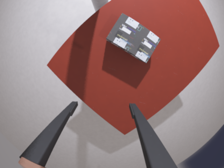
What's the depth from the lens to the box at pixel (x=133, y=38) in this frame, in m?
0.31 m.

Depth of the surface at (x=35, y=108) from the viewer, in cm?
137 cm.

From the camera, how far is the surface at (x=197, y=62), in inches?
17 in.

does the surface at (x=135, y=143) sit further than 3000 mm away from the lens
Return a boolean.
False

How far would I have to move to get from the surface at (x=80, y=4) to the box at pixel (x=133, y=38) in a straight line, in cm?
110 cm.

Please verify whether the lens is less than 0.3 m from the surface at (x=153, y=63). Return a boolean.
False

